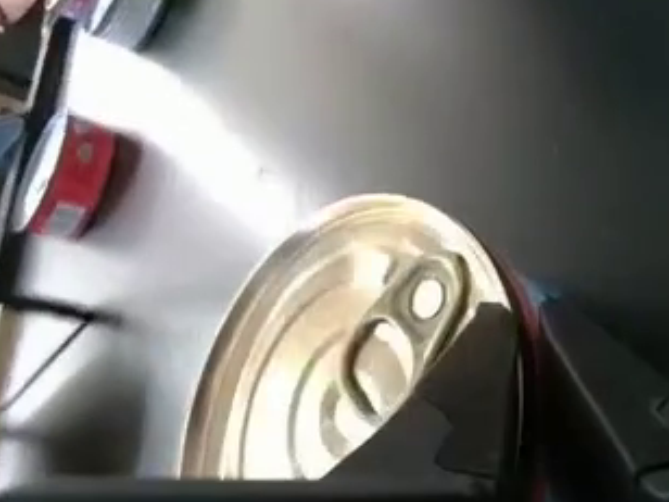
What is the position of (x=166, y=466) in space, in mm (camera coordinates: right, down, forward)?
(-60, 80, 281)

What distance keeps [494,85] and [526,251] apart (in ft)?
0.163

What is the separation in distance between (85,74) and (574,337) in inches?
22.17

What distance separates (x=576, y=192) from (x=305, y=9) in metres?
0.176

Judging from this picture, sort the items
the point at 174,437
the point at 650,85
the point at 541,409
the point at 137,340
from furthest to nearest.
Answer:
1. the point at 137,340
2. the point at 174,437
3. the point at 650,85
4. the point at 541,409

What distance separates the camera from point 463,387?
7.4cm

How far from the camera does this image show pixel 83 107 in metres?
0.559

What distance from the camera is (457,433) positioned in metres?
0.065

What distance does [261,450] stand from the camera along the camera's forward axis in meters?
0.144

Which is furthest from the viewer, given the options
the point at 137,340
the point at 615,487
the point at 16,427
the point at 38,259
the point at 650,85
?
the point at 38,259

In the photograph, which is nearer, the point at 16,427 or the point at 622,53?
the point at 622,53

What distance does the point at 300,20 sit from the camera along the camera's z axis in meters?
0.290

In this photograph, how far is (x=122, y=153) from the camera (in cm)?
44.2

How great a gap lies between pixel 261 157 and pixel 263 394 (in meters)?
0.150

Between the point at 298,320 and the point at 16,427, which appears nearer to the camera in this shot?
the point at 298,320

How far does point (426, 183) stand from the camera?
7.63 inches

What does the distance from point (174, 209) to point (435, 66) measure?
0.178 m

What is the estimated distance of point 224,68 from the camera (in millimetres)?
344

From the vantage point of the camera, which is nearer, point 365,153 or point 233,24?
point 365,153

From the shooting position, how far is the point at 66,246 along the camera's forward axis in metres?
0.488

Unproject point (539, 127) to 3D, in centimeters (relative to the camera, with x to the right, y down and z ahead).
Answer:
(4.9, -3.0, 16.3)

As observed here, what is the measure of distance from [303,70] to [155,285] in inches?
4.98

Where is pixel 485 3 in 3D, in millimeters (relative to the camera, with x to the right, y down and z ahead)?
(43, -70, 193)
